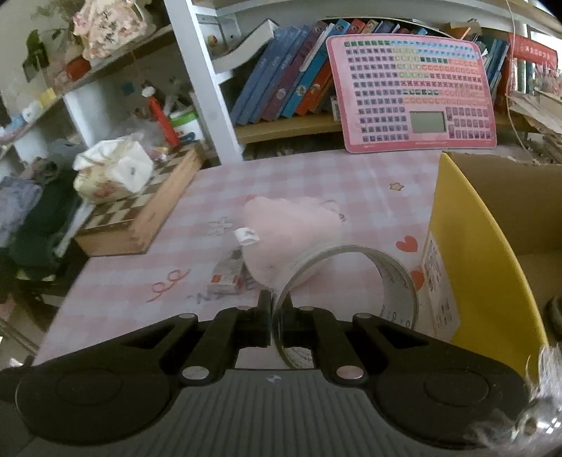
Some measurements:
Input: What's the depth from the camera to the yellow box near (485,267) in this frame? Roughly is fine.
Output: 4 in
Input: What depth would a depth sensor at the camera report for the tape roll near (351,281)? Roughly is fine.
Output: 9 in
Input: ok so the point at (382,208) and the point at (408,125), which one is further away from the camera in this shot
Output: The point at (408,125)
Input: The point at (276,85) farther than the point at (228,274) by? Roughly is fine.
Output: 8 in
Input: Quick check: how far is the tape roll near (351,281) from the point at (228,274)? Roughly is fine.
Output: 5 in
